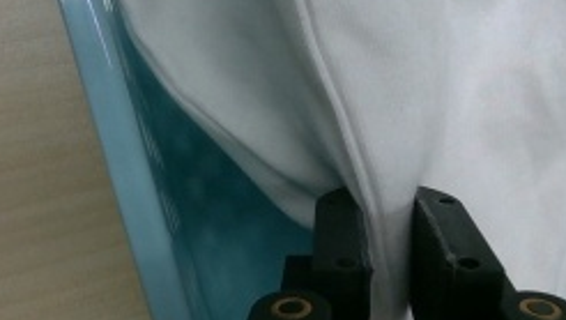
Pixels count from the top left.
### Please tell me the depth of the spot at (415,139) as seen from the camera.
Around 8.5 cm.

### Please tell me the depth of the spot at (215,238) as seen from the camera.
Around 16.5 cm.

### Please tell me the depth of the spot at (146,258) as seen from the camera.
Around 7.8 cm.

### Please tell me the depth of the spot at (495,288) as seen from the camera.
Around 6.5 cm.

